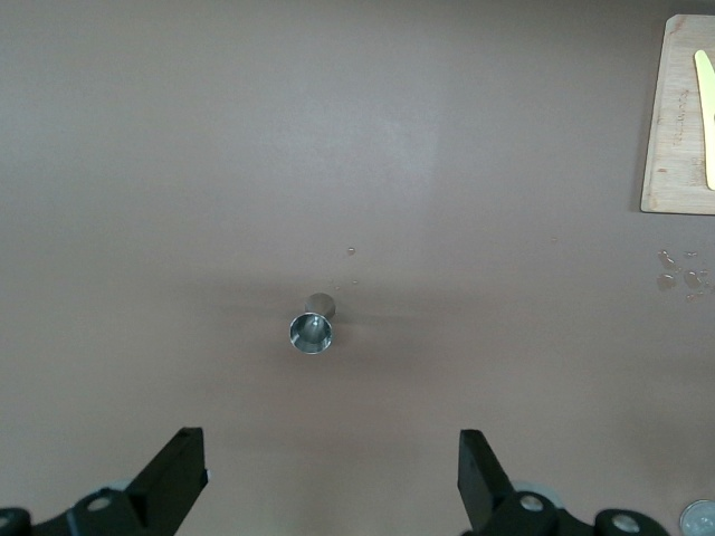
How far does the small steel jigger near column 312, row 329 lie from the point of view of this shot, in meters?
roughly 0.503 meters
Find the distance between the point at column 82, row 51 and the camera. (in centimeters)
roughly 52.5 centimeters
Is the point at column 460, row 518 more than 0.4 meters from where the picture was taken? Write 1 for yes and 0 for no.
1
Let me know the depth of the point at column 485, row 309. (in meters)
roughly 0.591 meters
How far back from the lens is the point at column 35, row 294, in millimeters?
roughly 577 millimeters
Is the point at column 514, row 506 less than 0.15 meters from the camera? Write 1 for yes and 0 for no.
1
